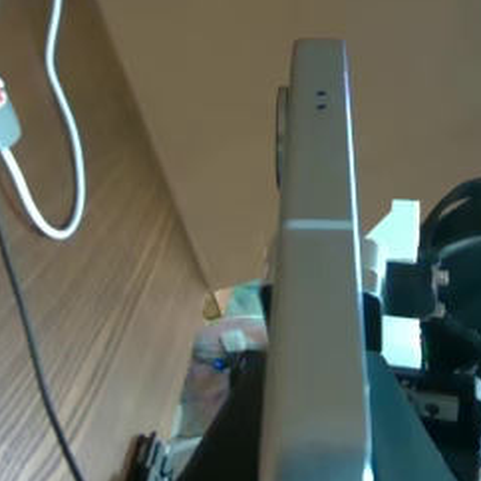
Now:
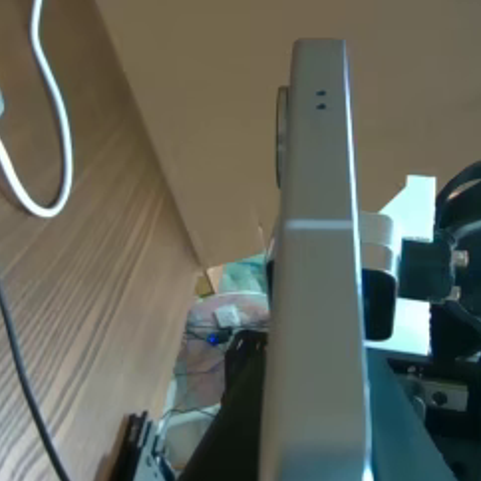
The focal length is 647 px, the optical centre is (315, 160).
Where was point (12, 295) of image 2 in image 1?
[26, 314]
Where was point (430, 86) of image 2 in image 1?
[434, 110]
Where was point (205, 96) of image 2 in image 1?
[213, 121]
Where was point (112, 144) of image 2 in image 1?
[122, 168]
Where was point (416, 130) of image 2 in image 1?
[420, 153]
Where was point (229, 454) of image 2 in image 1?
on the gripper
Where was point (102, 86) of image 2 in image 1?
[113, 111]
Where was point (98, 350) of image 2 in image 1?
[108, 371]
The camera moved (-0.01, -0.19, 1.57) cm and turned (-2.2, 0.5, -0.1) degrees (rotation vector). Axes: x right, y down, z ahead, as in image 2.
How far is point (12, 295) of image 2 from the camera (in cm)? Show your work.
In image 1: (26, 314)
Lens distortion: small
Without the rotation = (26, 314) rotated by (2.2, -0.5, 0.1) degrees = (21, 288)
Parallax in x = 21 - 12 = 9 px, too small to triangulate
Depth ≈ 52.0 cm
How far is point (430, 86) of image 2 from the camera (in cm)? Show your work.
In image 1: (434, 110)
Lens distortion: small
Without the rotation = (434, 110) rotated by (2.2, -0.5, 0.1) degrees = (429, 85)
Parallax in x = 429 - 430 = -1 px, too small to triangulate
Depth ≈ 94.4 cm
